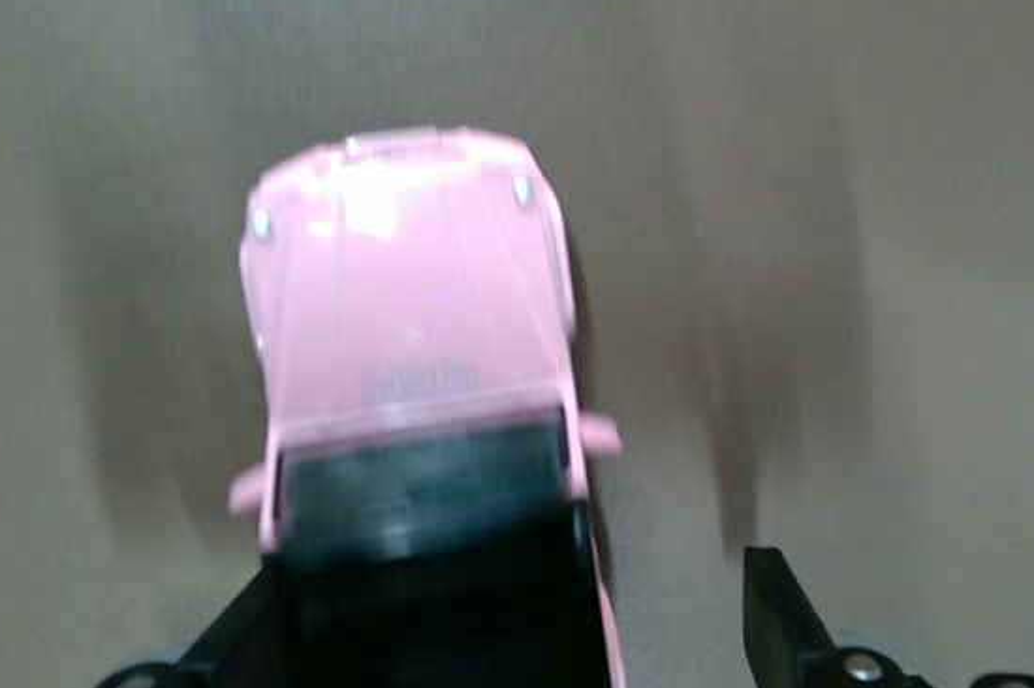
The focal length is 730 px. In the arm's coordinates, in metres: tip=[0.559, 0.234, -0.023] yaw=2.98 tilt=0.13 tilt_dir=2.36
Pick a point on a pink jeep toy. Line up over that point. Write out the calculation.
Pink jeep toy: pixel (422, 393)
Going straight down, the gripper lands at: (531, 565)
Gap right in the picture: about -0.020 m
Gap up in the picture: about 0.049 m
Picture right, in the arm's axes = (cos(yaw), sin(yaw)) = (cos(2.98), sin(2.98)) = (-0.987, 0.161)
Picture up, in the arm's axes = (-sin(yaw), cos(yaw)) = (-0.161, -0.987)
Move = gap right * picture right + gap up * picture up = -0.020 * (-0.987, 0.161) + 0.049 * (-0.161, -0.987) = (0.012, -0.052) m
Target = tip + move = (0.559, 0.234) + (0.012, -0.052) = (0.571, 0.182) m
Distance to move = sqrt(0.012^2 + (-0.052)^2) = 0.053 m
Lined up before moving (within 0.02 m)? 0.053 >= 0.02, so no
